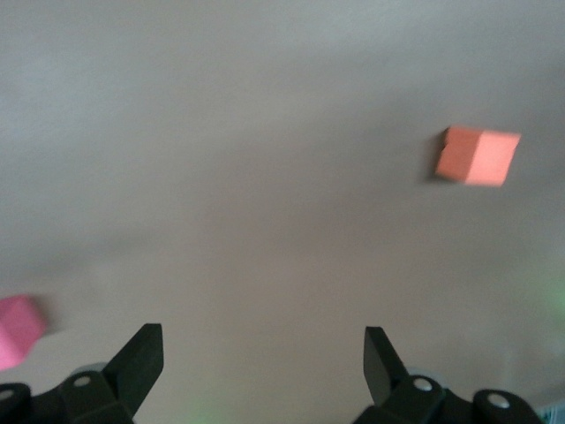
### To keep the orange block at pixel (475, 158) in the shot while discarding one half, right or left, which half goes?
Left

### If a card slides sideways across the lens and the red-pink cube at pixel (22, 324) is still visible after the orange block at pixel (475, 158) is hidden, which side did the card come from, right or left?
Right

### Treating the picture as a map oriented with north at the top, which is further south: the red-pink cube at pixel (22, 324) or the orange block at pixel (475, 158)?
The red-pink cube

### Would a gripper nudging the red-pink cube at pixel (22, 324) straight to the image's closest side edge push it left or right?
Left

